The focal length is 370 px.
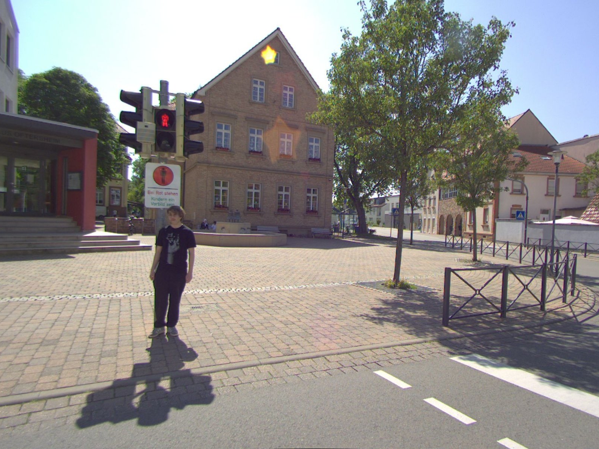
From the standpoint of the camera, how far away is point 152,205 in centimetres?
506

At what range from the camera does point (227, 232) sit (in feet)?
61.4

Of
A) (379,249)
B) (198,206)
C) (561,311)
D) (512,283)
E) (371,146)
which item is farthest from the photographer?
(198,206)

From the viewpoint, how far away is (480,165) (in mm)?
16229

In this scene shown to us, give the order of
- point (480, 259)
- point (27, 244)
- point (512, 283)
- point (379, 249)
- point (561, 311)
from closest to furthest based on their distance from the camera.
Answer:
1. point (561, 311)
2. point (512, 283)
3. point (27, 244)
4. point (480, 259)
5. point (379, 249)

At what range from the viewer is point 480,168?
16298 millimetres

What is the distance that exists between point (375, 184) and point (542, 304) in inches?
1205

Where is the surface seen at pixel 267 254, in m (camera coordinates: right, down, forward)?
(-1.23, 1.15, 14.46)

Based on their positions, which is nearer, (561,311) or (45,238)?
(561,311)

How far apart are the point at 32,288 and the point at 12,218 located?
8.98 meters

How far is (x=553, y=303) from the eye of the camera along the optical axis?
7.88 metres

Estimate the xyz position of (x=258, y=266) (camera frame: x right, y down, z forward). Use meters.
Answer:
(-1.25, 1.24, 11.40)

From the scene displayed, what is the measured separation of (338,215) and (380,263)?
1389 inches

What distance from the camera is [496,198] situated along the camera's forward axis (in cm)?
3742

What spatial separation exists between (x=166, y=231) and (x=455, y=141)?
6837 millimetres

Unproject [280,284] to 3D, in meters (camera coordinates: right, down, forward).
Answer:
(-0.45, 1.37, 8.75)

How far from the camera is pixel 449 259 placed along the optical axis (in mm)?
16346

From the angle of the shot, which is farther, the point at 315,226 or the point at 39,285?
the point at 315,226

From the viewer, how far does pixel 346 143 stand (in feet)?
31.5

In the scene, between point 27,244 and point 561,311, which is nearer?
point 561,311

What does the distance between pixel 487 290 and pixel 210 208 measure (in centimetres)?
2149

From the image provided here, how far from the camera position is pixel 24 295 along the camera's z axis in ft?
21.8

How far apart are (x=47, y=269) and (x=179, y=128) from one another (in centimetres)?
639
